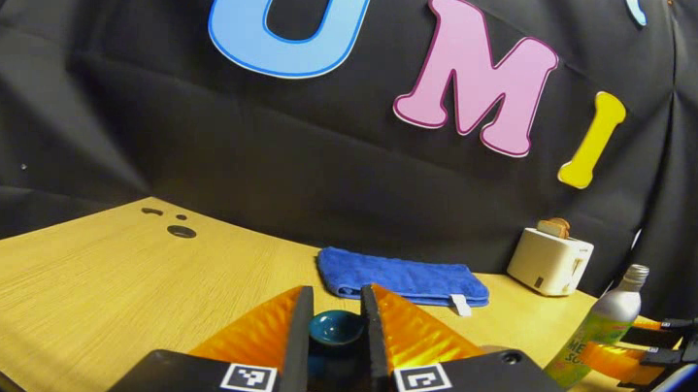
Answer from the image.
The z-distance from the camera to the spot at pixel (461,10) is 53.3cm.
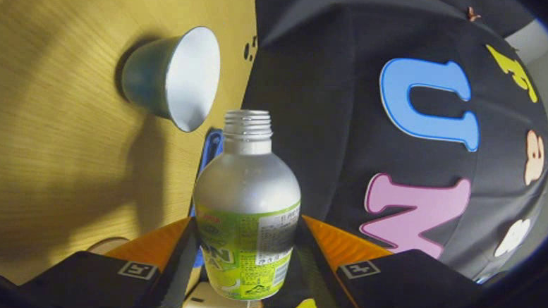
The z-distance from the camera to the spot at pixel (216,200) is 10.7cm.
